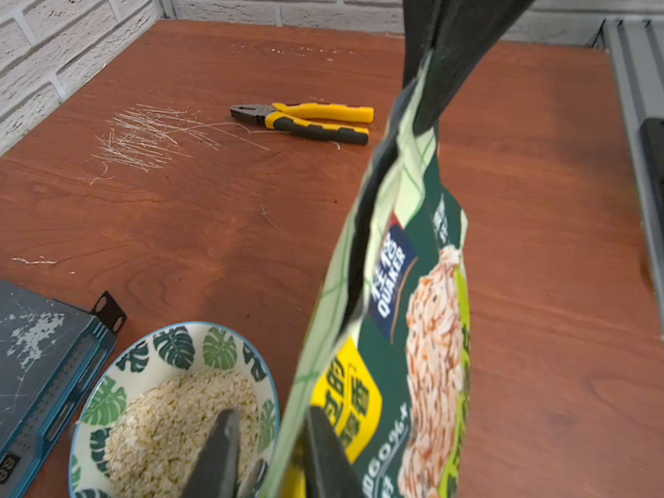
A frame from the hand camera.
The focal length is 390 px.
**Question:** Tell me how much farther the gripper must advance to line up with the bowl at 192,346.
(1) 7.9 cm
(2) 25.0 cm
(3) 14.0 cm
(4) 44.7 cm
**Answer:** (3)

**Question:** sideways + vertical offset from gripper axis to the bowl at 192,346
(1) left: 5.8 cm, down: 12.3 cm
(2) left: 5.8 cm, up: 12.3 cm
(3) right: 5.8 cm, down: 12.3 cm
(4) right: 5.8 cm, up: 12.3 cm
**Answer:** (1)

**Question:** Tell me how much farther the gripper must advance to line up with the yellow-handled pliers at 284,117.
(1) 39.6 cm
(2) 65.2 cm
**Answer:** (1)

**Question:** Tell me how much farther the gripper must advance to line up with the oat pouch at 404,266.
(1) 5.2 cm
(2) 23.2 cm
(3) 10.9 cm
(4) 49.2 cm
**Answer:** (1)

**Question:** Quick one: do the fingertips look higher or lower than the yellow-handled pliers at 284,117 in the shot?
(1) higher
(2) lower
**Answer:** (2)

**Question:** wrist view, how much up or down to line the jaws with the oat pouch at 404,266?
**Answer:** up: 0.5 cm

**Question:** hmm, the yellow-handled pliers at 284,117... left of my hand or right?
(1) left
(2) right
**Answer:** (2)

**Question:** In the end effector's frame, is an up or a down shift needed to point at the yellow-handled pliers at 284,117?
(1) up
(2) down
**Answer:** (2)

